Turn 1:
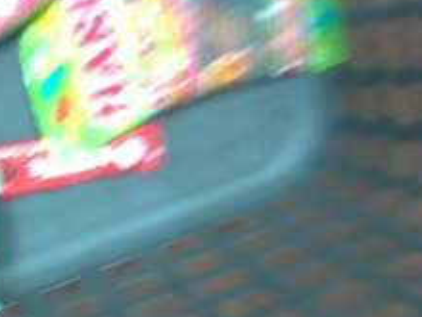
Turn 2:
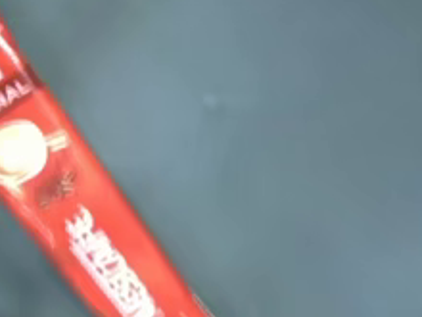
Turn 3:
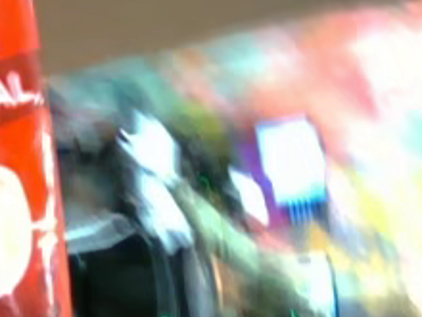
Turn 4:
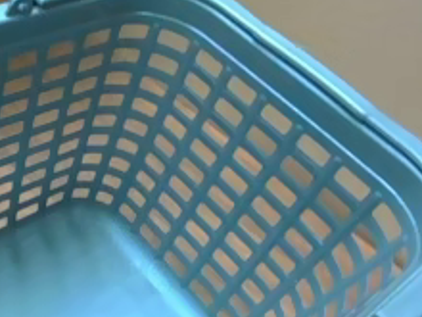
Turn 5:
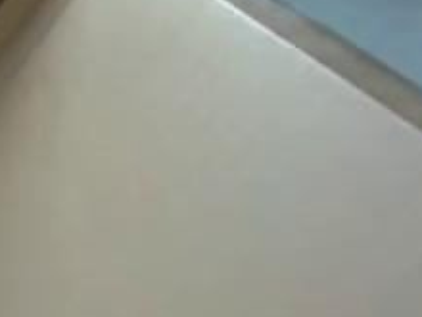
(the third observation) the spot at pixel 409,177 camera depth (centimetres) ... 305.5
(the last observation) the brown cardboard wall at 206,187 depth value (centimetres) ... 71.2
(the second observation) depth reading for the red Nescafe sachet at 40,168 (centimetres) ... 17.0
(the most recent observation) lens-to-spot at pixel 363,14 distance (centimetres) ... 226.8
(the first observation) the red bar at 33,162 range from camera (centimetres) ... 32.6
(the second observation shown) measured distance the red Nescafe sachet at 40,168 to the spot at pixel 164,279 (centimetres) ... 5.3
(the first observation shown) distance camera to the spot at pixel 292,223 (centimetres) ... 36.6
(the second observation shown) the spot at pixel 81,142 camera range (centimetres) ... 17.2
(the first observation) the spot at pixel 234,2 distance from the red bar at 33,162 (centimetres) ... 13.7
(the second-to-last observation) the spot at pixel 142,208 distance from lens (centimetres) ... 60.8
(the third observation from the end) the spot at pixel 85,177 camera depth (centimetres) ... 34.0
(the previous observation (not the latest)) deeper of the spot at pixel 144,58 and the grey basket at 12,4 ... spot at pixel 144,58
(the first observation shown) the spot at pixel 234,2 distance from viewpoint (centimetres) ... 34.3
